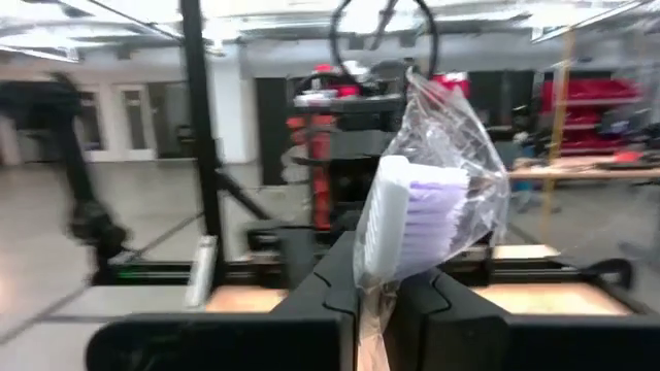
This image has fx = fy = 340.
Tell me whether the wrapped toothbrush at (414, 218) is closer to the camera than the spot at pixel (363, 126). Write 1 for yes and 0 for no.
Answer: 1
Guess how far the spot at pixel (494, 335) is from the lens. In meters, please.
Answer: ~0.037 m
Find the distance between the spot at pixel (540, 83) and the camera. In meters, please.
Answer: ~4.494 m
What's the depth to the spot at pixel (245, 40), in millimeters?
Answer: ~4723 mm
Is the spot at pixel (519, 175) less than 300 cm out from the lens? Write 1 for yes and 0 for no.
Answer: 1
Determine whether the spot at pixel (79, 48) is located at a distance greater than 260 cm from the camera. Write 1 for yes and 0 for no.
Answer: 1
